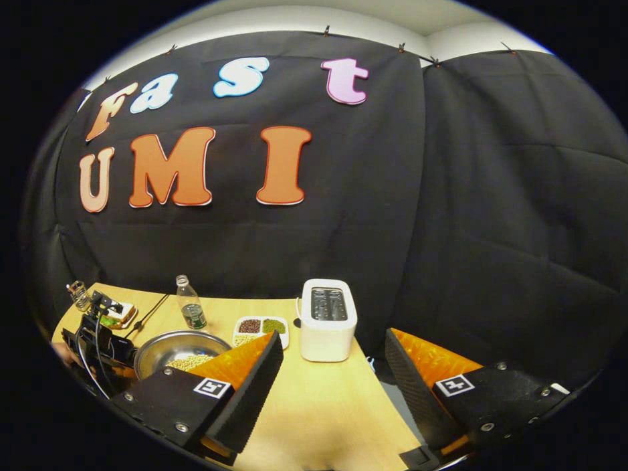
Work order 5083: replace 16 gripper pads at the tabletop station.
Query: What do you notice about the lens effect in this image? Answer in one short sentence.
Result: It has a wide fisheye view with dark, rounded corners.
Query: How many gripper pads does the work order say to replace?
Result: 16 gripper pads
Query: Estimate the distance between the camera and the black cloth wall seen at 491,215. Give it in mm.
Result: 543 mm
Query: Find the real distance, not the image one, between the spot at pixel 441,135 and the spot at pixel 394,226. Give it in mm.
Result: 474 mm
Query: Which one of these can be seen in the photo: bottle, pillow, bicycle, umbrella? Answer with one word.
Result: Bottle
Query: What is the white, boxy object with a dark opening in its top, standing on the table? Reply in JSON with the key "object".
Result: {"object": "toaster"}
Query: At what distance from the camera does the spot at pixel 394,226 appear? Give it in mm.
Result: 828 mm
